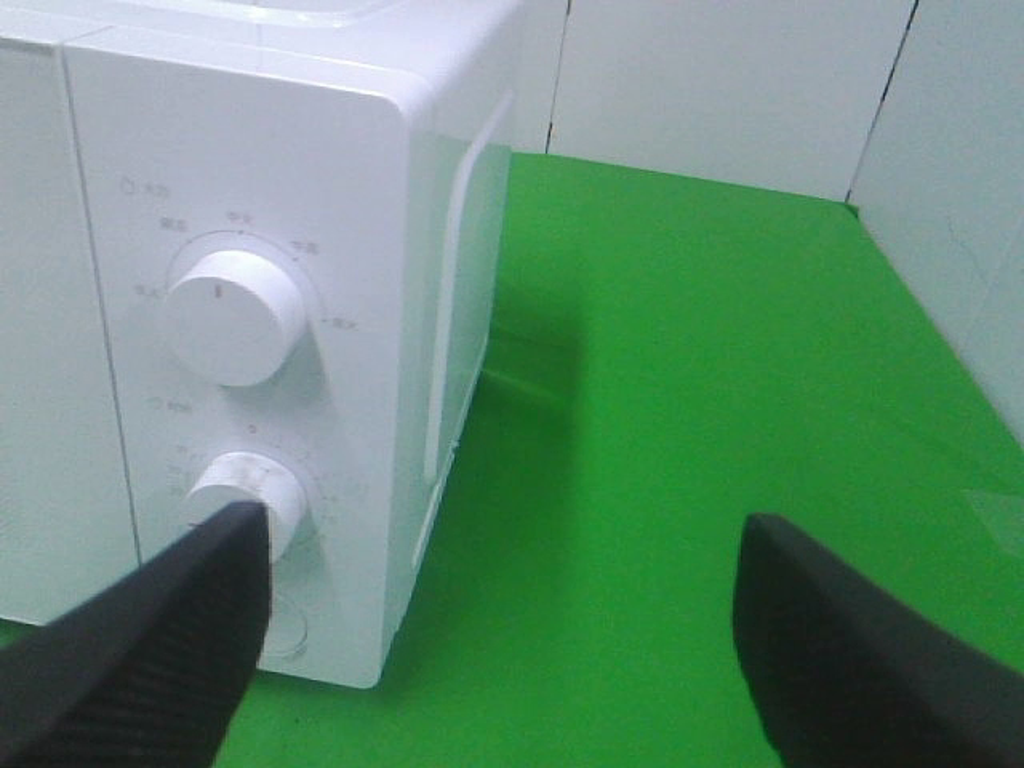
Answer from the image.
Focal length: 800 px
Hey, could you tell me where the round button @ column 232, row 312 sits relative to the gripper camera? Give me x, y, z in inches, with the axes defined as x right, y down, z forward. (-3.1, -0.5, 8.8)
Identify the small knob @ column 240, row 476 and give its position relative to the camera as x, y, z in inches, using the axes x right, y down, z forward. (-3.4, 1.5, 10.1)
